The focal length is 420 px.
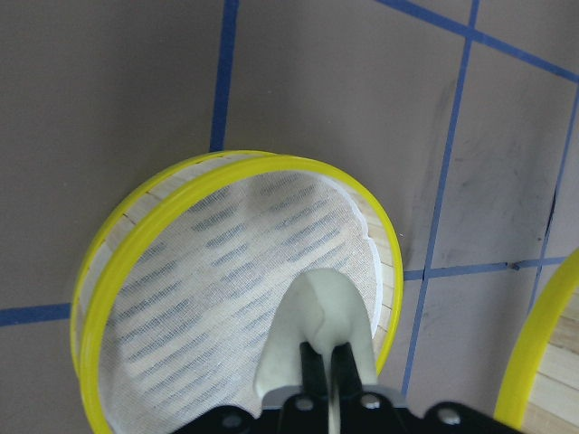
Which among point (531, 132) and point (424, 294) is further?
point (531, 132)

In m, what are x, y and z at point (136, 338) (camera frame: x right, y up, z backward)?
(-0.094, -0.073, -0.251)

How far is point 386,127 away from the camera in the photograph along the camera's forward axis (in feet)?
1.169

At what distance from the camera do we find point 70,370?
0.256 metres

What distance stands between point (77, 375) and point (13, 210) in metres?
0.110

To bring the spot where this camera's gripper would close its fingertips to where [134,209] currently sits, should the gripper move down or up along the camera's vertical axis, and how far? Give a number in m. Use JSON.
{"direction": "up", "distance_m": 0.062}

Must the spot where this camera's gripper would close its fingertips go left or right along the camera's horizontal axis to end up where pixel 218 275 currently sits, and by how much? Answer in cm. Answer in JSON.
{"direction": "left", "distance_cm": 6.1}

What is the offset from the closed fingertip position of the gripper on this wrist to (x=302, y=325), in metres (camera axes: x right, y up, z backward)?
(-0.008, 0.015, -0.005)

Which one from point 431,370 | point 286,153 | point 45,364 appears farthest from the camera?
point 431,370

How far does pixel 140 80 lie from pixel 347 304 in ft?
0.583

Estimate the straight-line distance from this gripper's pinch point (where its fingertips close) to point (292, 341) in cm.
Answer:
1.6

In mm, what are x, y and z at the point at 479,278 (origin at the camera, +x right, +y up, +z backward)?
(215, -72, -484)

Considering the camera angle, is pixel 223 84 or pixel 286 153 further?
pixel 286 153

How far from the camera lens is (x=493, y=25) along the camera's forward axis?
404 mm

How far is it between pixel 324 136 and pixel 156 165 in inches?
5.11

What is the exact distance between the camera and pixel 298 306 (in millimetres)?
174

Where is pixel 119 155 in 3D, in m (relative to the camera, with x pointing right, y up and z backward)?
(-0.102, 0.036, -0.246)

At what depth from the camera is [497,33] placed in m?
0.410

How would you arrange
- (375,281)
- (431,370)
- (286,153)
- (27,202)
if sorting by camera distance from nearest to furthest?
(27,202) < (286,153) < (375,281) < (431,370)

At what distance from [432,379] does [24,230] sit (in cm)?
43.3

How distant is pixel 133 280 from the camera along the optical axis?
9.59 inches

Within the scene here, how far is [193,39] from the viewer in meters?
0.255

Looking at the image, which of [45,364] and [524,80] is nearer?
[45,364]

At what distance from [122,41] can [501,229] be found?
440mm

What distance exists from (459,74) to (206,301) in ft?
1.009

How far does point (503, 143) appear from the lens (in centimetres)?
45.4

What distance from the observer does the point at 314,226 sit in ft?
0.997
